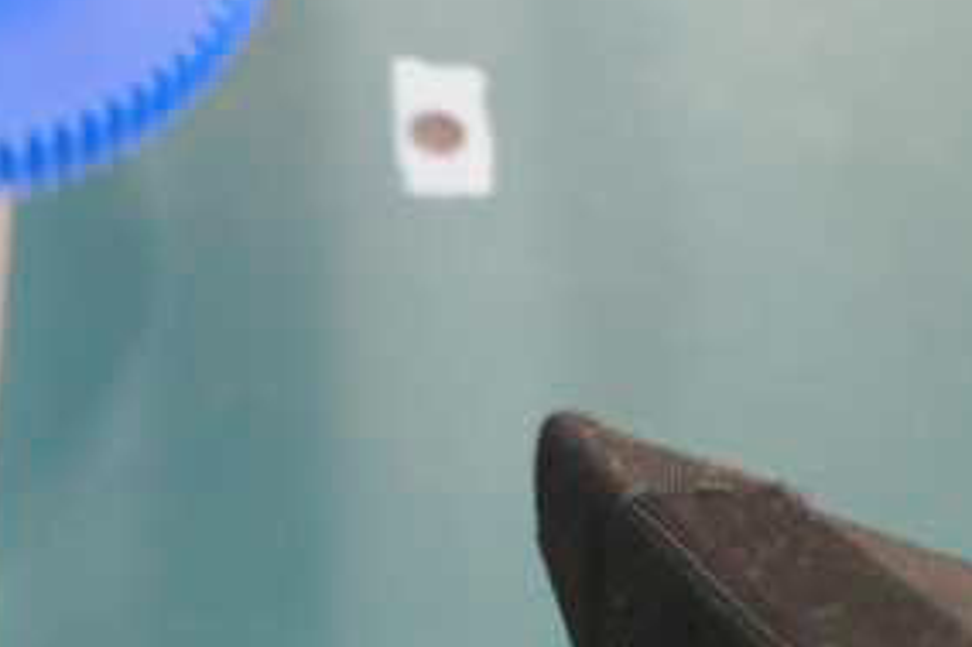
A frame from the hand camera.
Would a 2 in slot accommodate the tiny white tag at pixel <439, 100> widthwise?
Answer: Yep
